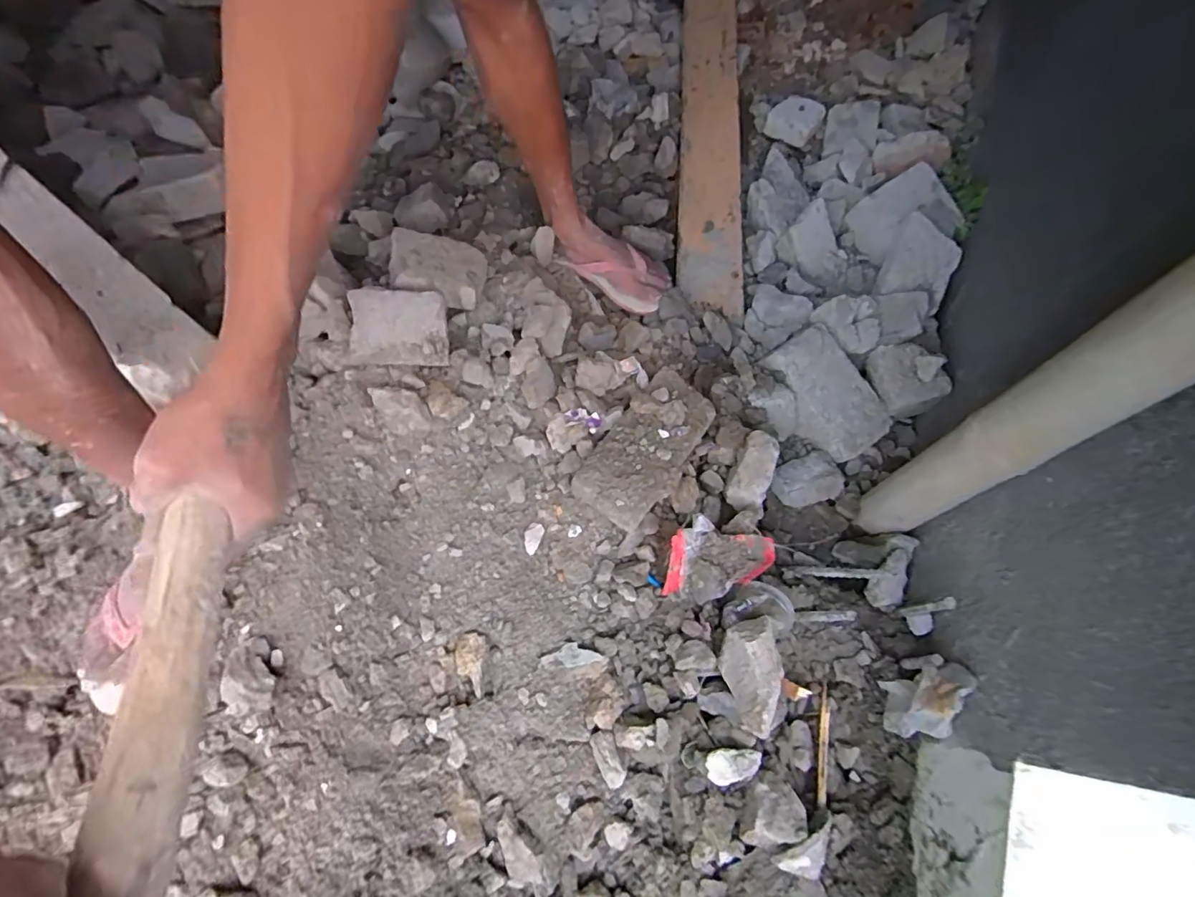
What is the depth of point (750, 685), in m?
0.57
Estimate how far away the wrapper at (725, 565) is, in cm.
68.0
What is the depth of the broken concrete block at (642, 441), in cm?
73.5
